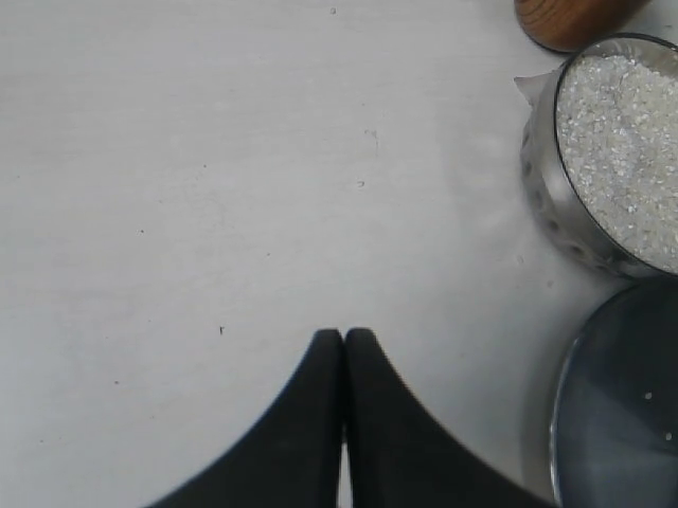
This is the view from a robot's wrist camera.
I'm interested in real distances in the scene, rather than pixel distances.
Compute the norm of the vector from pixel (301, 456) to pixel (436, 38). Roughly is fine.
33 cm
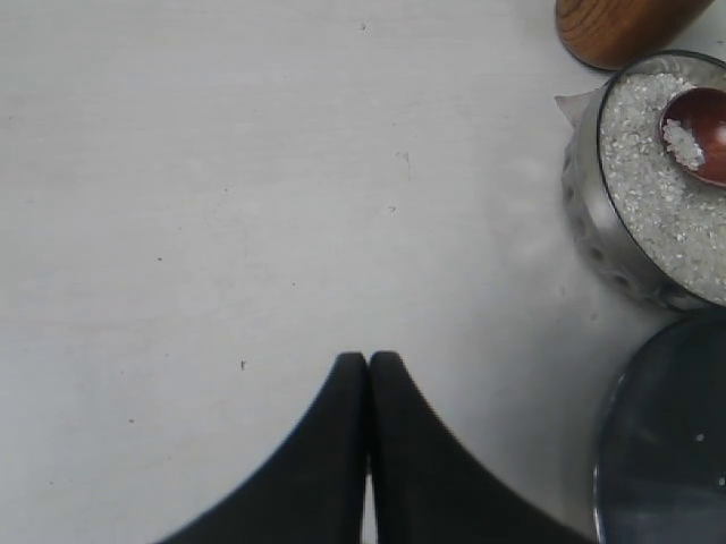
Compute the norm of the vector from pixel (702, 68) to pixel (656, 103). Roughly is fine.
4 cm
